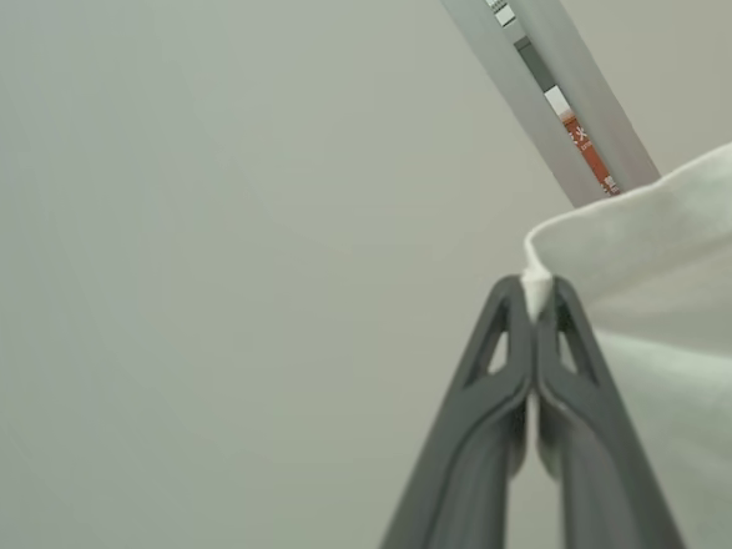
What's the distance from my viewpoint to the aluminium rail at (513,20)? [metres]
0.497 metres

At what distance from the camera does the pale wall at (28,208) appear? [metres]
0.523 metres

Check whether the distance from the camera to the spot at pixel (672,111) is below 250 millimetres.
nope

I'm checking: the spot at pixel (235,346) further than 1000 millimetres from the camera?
nope

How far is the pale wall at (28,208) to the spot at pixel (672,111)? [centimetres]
52.6 centimetres

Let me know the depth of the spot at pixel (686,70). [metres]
0.488 metres

